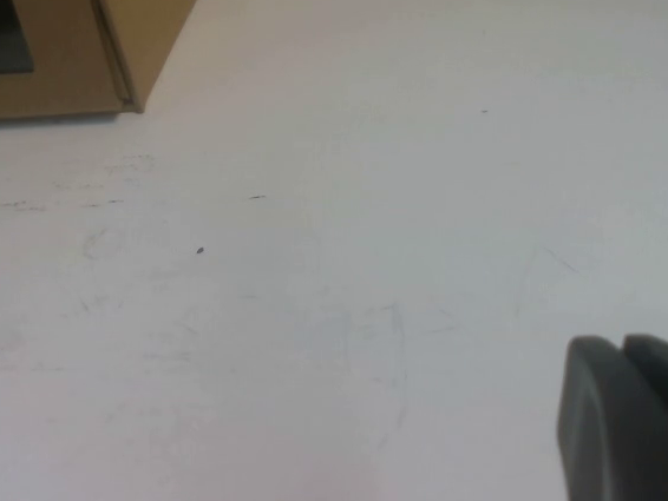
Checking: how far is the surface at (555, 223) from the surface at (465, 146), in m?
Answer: Roughly 0.079 m.
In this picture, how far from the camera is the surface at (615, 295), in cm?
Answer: Depth: 29.8 cm.
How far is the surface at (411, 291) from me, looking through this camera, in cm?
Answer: 31.1 cm.
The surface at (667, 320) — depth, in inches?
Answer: Looks like 11.2 in.
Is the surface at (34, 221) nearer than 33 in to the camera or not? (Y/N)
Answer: Y
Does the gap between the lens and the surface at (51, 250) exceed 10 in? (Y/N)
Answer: Y
